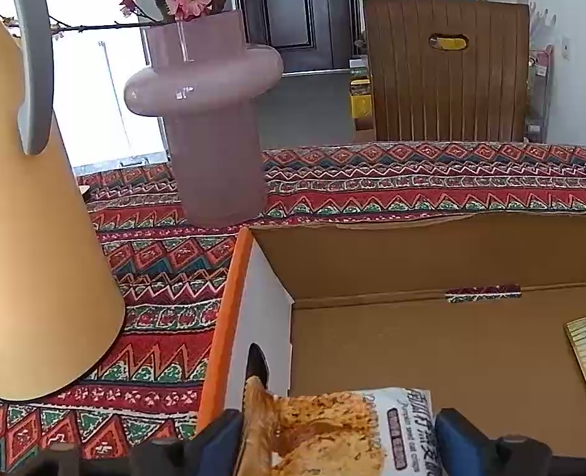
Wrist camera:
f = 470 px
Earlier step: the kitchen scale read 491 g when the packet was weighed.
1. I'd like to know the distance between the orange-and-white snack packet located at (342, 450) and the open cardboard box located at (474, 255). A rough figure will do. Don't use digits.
two hundred fourteen millimetres
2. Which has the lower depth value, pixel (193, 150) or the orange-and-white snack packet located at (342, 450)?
the orange-and-white snack packet located at (342, 450)
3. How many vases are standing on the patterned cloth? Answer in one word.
One
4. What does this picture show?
A gripper holds a shiny packet at an open cardboard box on a table with a patterned cloth, with a yellow jug and a vase nearby.
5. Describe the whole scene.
An open cardboard box sits on a table covered with a red and green patterned cloth, and a shiny brown and white packet is held at the bottom of the view. A yellow jug with a grey handle stands on the left, next to a mauve vase with pink flowers. Behind the table there is a brown slatted chair back and a dark panelled door or cabinet.
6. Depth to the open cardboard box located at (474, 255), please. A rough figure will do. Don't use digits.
three hundred four millimetres
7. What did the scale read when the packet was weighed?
491 g
